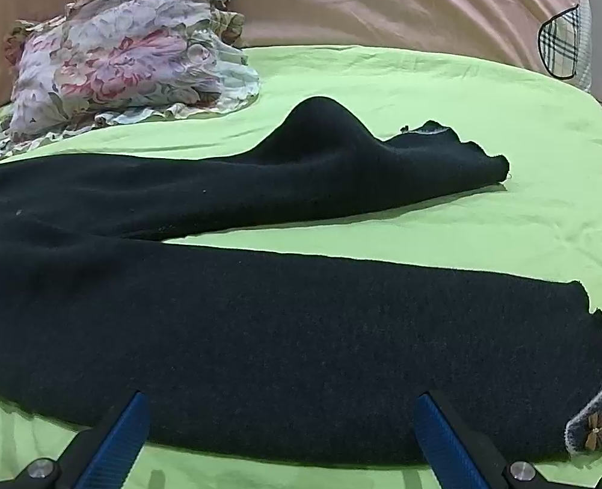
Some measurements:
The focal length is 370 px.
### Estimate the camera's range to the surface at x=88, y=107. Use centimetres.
Approximately 42 cm.

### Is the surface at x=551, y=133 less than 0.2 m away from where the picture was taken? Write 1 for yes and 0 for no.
0

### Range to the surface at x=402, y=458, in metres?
0.11 m from the camera.

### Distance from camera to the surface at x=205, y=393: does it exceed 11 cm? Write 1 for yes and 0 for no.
1

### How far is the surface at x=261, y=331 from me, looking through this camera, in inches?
Maybe 6 in.

